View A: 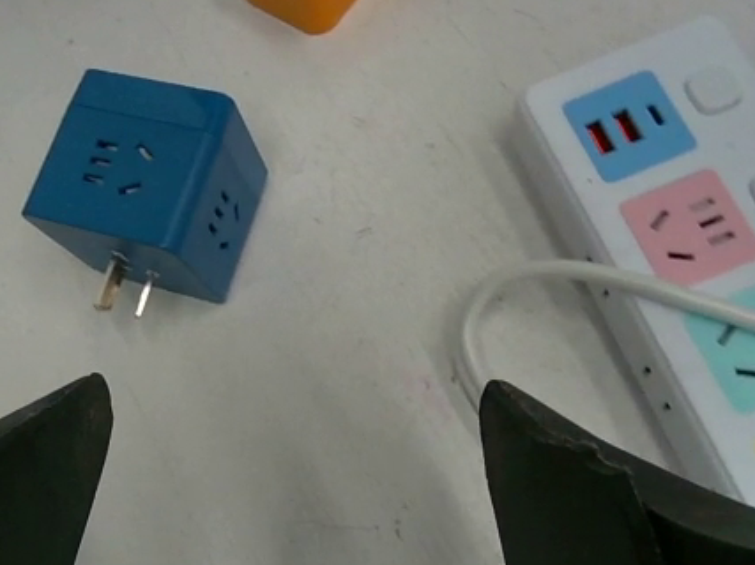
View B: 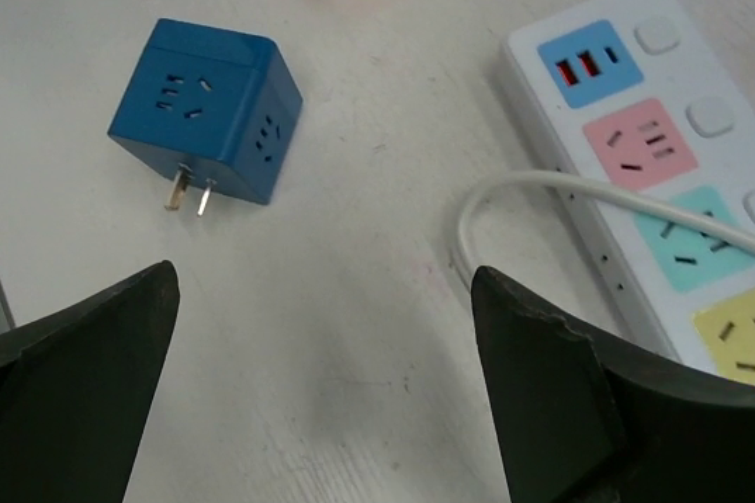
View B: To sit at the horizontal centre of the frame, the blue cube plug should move right.
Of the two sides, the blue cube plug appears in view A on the left.
